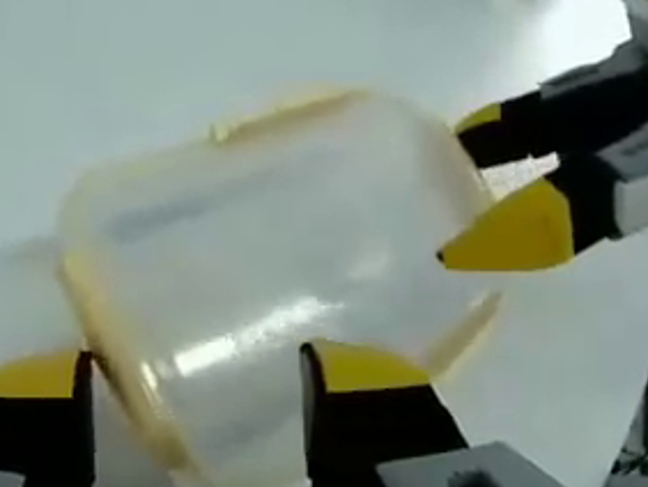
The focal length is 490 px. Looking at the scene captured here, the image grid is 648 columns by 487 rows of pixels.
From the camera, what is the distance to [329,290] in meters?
0.245

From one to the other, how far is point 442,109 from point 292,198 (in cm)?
17.6

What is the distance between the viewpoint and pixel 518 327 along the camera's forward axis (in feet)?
1.046

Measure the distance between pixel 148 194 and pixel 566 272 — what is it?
33.9cm

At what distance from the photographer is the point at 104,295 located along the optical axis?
0.181 m

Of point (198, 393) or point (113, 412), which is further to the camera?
point (198, 393)

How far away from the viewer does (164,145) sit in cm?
22.2

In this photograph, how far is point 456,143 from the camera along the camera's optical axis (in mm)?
236

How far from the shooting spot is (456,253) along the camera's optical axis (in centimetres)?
17.3

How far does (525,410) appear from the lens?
0.970 ft

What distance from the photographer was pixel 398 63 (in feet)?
1.181

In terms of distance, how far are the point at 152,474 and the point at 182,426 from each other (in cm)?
2.4

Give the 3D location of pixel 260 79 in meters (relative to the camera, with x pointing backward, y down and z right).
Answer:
(-0.273, -0.096, -0.036)

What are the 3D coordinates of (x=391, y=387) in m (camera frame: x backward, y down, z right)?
(-0.097, 0.030, 0.015)

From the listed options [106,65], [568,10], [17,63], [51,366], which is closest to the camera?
[51,366]

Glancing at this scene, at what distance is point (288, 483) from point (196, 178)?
0.489 feet

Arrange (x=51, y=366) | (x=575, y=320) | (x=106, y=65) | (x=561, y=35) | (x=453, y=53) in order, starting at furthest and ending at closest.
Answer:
(x=561, y=35) > (x=453, y=53) > (x=575, y=320) > (x=106, y=65) > (x=51, y=366)

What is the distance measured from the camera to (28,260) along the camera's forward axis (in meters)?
0.168

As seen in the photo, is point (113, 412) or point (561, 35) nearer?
point (113, 412)

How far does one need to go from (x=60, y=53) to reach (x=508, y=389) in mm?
329

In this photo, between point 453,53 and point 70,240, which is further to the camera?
point 453,53

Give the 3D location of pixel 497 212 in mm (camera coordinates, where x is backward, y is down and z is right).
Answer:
(-168, -8, 63)
